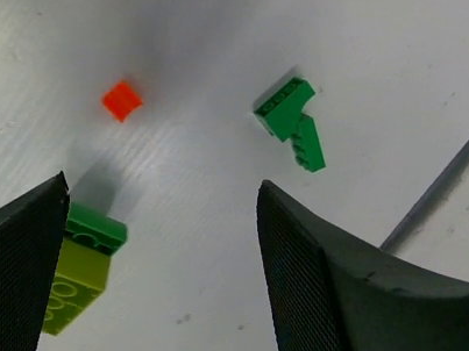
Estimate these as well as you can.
Which side edge of the image is the tiny orange-red plastic brick near x=121, y=100 not close to, right or left?
Right
A cursor meant for the tiny orange-red plastic brick near x=121, y=100 was placed on the dark green lego near x=278, y=114 by mistake. Which direction, as seen in this photo, corrects it: right or left?
Left
